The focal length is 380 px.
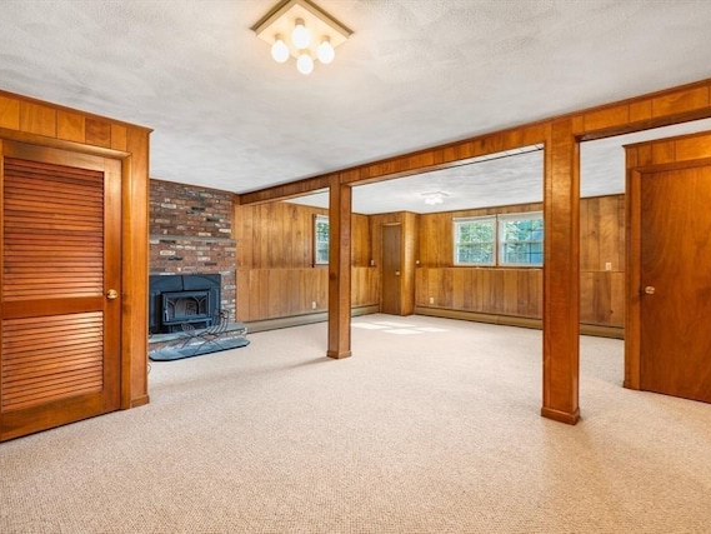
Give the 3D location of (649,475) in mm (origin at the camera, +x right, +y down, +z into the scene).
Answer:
(1689, 1198, 2149)

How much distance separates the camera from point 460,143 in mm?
3509

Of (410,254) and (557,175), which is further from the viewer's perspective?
(410,254)

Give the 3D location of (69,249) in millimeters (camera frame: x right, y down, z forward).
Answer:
(-2144, -131, 2922)

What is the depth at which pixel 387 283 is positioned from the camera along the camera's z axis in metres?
9.05

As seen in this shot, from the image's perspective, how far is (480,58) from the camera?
2.12 m

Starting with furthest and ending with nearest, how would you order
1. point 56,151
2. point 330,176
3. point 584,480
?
point 330,176 → point 56,151 → point 584,480

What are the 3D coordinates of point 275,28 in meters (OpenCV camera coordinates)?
(-0.38, -1.15, 1.85)

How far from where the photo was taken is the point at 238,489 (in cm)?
207

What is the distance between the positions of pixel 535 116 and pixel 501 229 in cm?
491

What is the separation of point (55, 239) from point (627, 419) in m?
4.55

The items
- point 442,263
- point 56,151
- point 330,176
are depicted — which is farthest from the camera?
point 442,263

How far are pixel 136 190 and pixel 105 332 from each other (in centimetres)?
118

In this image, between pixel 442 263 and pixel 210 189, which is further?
pixel 442 263

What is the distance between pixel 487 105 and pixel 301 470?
2736 millimetres

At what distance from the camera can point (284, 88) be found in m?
2.54

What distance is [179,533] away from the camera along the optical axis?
1.74 meters

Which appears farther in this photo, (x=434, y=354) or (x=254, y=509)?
(x=434, y=354)

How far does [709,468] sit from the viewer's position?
2.22m

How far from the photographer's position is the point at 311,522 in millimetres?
1802

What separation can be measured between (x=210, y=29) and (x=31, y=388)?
2.70m

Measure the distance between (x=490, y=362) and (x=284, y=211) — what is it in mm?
4655

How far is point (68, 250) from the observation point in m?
2.92
